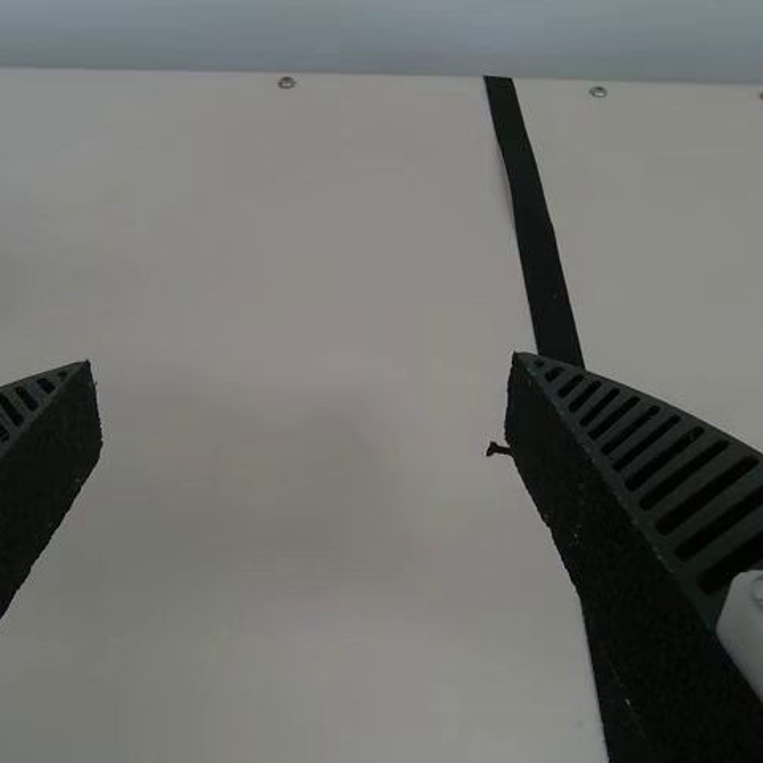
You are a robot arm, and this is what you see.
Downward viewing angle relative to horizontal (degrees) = 53°
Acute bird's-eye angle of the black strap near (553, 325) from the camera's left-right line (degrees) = 90°
